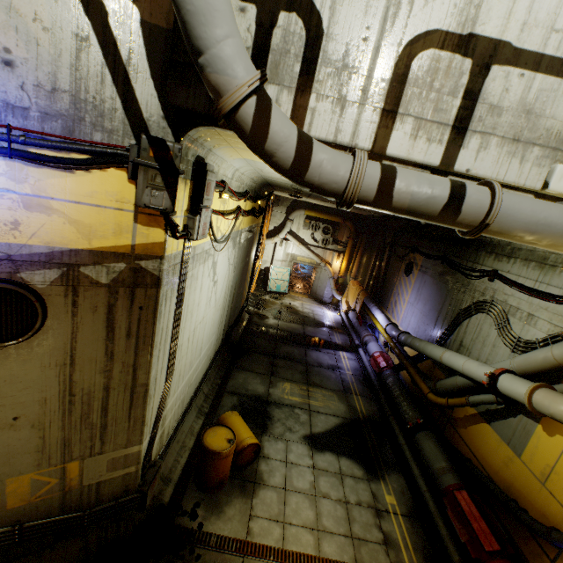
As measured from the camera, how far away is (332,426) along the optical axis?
9.19 meters

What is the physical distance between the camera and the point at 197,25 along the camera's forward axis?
2375mm

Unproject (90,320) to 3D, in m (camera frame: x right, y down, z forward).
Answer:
(-2.55, 0.52, 3.75)

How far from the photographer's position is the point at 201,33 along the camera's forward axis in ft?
7.87

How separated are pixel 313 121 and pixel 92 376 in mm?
4515

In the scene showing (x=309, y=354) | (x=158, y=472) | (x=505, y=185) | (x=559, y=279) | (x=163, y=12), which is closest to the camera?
(x=163, y=12)

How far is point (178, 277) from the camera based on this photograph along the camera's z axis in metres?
4.69

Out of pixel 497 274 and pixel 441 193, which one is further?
pixel 497 274

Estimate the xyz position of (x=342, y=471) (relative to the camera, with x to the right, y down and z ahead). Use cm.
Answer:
(165, 514, 759)

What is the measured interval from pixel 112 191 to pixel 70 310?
1601 mm

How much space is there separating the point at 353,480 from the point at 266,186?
1071 centimetres

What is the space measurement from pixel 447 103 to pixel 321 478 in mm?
8235

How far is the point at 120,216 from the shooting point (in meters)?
3.54

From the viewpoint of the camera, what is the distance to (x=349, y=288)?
20328 mm

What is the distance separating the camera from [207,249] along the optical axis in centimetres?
603

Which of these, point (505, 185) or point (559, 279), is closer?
point (505, 185)

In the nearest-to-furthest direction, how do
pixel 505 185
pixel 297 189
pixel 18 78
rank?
pixel 18 78 → pixel 505 185 → pixel 297 189

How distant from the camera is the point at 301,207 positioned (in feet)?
67.5

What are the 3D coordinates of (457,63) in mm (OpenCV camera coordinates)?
(1976, -2440, 3154)

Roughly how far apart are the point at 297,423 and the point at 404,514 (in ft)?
11.3

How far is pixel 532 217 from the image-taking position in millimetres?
2961

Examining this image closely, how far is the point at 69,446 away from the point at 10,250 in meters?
2.98

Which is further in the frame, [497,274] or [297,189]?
[297,189]
